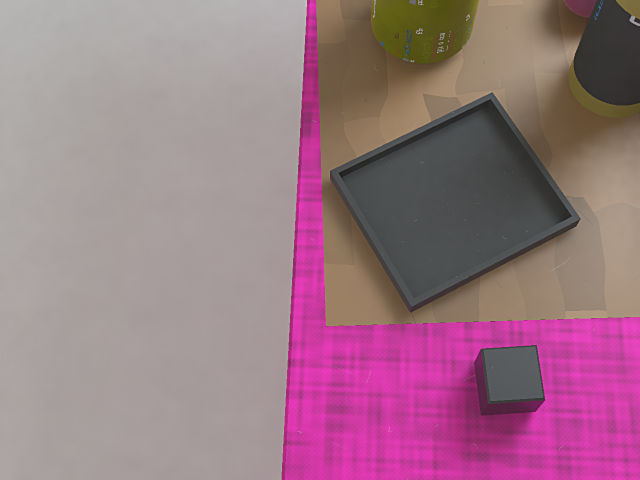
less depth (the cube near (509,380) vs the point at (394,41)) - the cube near (509,380)
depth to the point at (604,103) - 24 in
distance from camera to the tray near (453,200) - 23 in
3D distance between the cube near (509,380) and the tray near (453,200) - 5 in
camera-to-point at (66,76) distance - 57 in
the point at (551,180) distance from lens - 23 in
